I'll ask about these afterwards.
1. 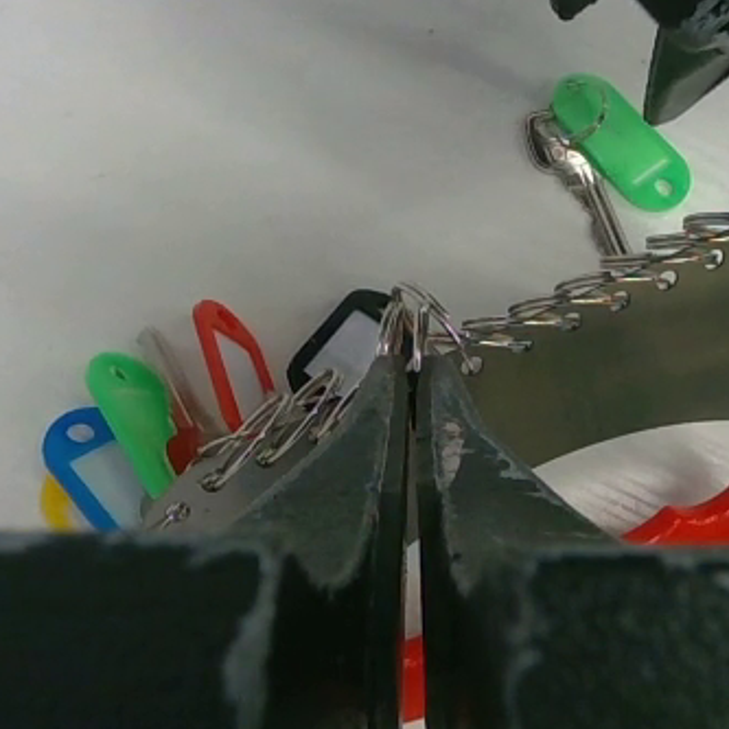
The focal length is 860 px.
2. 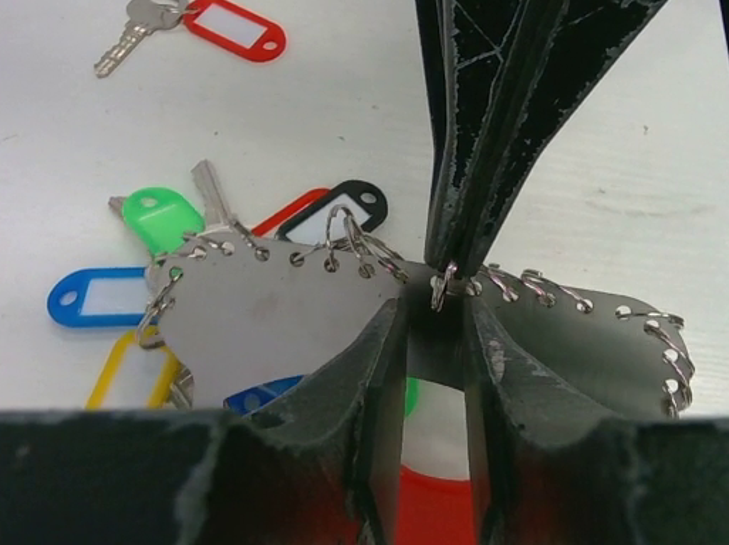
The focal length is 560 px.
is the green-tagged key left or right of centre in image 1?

right

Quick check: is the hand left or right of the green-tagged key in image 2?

right

